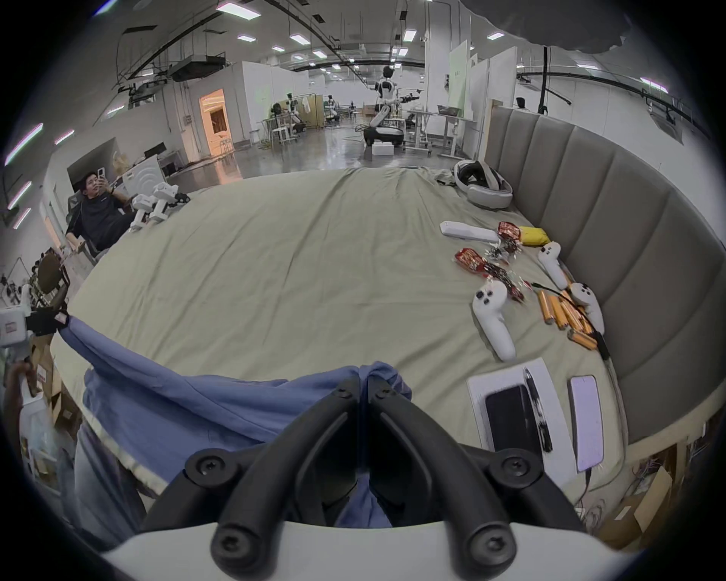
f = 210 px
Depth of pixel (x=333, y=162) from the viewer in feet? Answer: 9.2 ft.
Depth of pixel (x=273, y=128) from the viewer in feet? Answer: 15.0 ft.
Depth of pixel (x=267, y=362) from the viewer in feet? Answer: 0.9 ft.
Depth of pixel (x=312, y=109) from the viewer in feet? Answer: 16.3 ft.
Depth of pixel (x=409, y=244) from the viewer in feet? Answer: 1.5 ft.
